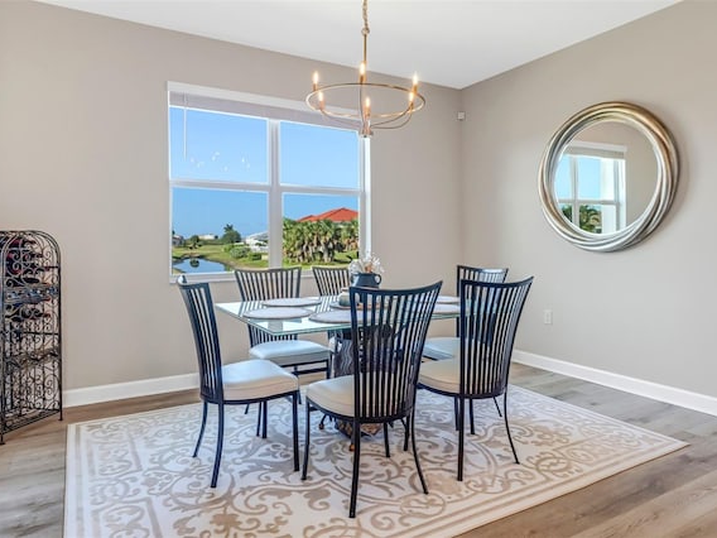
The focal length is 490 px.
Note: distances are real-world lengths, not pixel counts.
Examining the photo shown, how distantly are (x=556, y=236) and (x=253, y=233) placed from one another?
8.34ft

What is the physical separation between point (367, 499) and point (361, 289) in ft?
3.04

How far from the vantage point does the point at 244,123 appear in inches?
159

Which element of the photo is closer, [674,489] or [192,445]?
[674,489]

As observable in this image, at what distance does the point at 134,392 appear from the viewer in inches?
141

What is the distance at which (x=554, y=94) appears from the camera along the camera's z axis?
4072mm

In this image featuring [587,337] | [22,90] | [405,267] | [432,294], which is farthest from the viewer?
[405,267]

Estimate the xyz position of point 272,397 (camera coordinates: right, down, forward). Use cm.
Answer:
(-41, 61, 237)

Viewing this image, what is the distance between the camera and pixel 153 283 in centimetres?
366

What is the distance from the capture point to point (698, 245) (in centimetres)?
314

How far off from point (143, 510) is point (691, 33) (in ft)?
13.4

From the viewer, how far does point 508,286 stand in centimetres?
226

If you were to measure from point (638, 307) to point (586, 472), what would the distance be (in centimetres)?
169

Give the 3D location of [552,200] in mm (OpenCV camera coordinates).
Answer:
(1622, -575, 4080)

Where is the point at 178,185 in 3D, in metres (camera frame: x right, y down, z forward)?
(-1.37, -0.64, 3.79)

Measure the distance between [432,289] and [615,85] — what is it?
2.64 m

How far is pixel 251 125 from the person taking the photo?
13.4 ft

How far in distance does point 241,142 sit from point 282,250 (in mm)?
943

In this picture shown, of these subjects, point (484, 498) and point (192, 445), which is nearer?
point (484, 498)

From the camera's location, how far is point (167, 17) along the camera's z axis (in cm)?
344

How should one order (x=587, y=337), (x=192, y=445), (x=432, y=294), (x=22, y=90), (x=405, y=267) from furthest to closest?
(x=405, y=267) > (x=587, y=337) > (x=22, y=90) > (x=192, y=445) > (x=432, y=294)

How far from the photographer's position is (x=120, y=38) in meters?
3.49

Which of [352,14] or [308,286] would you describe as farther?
[308,286]
